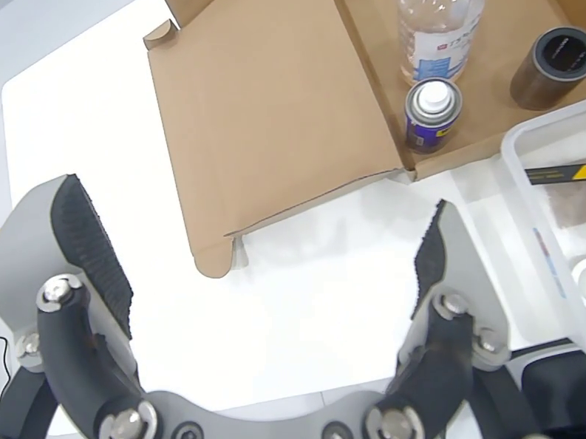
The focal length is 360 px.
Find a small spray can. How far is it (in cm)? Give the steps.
Position in the image: (433, 104)
Edge pixels: (405, 115), (458, 115)
Size in pixels = 458 - 405 = 53 px
True size ≈ 4.1 cm
Distance from the camera = focal length × true size / size in pixels = 360 × 4.1 / 53 = 27.8 cm
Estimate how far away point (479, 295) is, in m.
0.092
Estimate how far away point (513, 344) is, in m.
0.328
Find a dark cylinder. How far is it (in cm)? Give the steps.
Position in the image: (564, 55)
Edge pixels: (533, 46), (571, 89)
Size in pixels = √((571 - 533)² + (89 - 46)²) = 57 px
True size ≈ 4.9 cm
Distance from the camera = focal length × true size / size in pixels = 360 × 4.9 / 57 = 30.9 cm
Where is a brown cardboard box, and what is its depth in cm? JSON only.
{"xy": [281, 88], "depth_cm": 39.4}
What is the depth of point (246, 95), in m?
0.420
